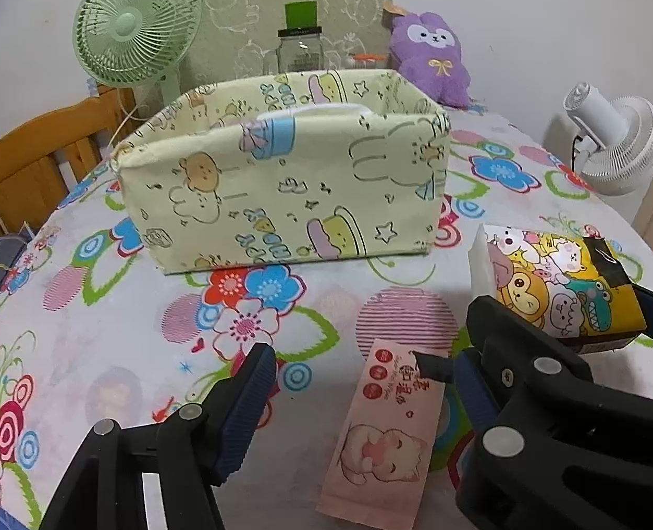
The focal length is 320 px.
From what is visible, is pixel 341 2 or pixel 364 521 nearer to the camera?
pixel 364 521

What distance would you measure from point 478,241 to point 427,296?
0.073 metres

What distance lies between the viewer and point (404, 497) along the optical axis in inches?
3.90

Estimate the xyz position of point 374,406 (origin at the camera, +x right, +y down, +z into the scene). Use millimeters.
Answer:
(20, 61, 129)

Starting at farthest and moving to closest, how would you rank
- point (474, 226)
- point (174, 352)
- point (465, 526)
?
point (474, 226) > point (174, 352) > point (465, 526)

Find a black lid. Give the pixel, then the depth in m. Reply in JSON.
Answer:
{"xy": [299, 32], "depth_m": 0.389}

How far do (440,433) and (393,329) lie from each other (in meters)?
0.063

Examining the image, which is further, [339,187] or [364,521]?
[339,187]

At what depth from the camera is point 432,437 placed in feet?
0.378

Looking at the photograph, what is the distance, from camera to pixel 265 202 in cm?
17.2

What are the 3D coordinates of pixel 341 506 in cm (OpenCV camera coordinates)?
(0.3, 9.6, 10.1)

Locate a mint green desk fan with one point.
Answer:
(136, 23)

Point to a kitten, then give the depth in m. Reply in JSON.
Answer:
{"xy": [386, 438], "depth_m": 0.117}

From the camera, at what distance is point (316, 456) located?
122mm

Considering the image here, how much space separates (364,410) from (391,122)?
0.439 ft

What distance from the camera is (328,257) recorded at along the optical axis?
20.4 centimetres

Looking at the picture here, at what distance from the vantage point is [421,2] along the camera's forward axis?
45.5cm

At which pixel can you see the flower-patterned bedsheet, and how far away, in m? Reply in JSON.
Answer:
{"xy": [99, 318], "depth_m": 0.188}

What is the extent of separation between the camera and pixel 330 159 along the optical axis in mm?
156

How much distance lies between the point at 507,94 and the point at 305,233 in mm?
696

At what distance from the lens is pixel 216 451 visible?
0.205 ft
